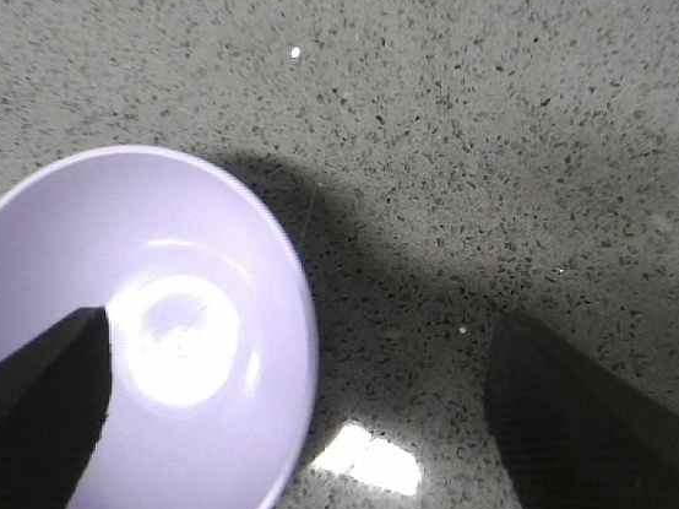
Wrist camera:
am i left of the bowl
=> No
Along the approach direction, how far must the gripper still advance to reach the bowl in centimeters?
=> 11.1 cm
